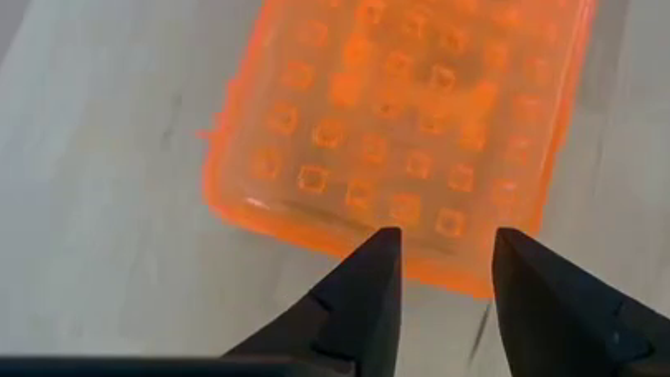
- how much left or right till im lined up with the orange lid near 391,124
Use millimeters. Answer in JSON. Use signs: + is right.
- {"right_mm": -14}
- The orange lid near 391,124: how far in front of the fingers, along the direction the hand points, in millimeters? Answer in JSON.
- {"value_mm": 104}
